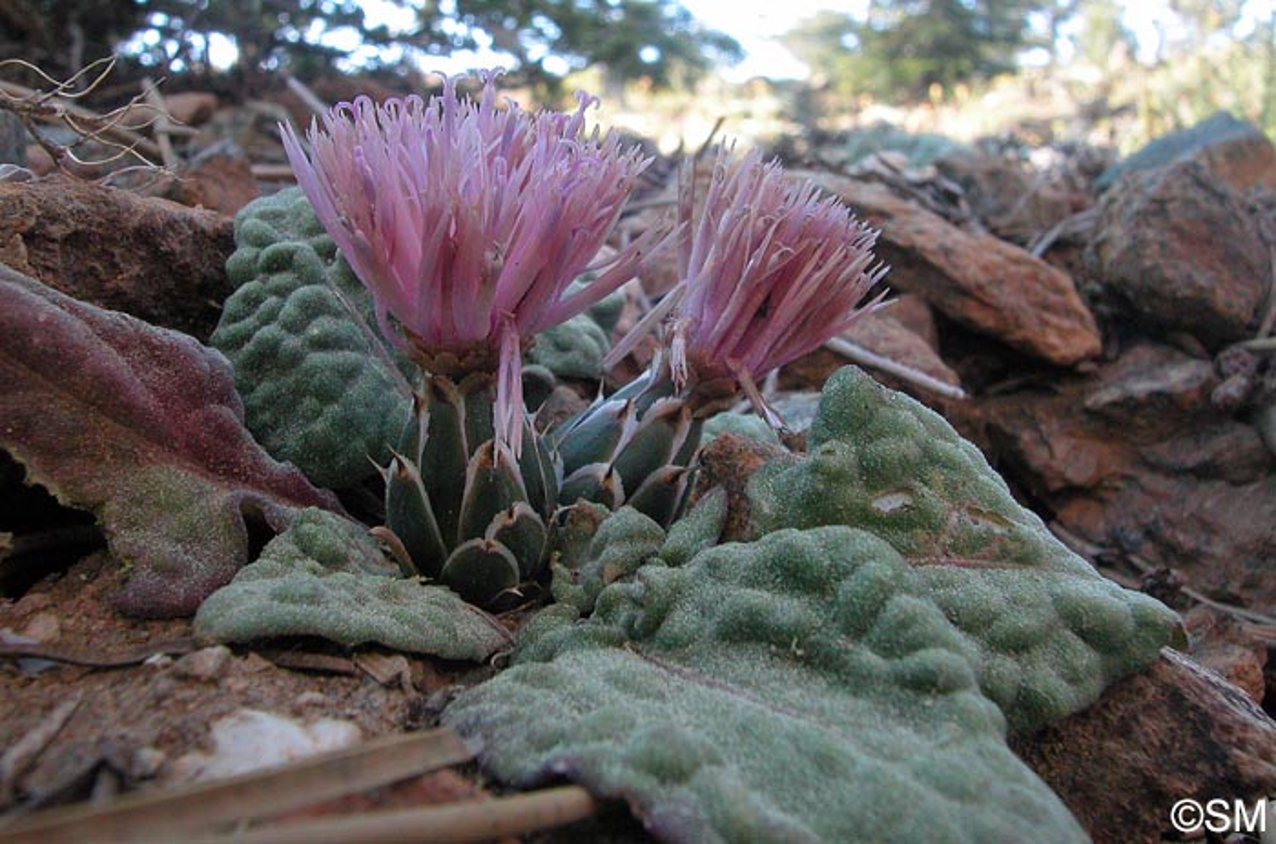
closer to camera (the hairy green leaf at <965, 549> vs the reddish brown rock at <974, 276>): The hairy green leaf.
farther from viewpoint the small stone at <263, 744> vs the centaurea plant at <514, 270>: The centaurea plant.
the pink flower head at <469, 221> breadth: 3.6 centimetres.
